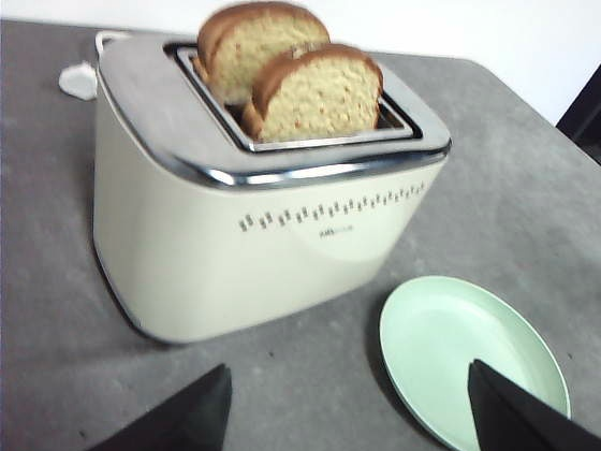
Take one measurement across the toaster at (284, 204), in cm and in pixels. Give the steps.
Actual size ≈ 25.1 cm
Opposite edges: (95, 176), (408, 223)
Size in the image = √((408 − 95)² + (223 − 176)²) = 317 px
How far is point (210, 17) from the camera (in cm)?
31.7
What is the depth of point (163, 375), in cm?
37.0
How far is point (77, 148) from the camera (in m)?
0.498
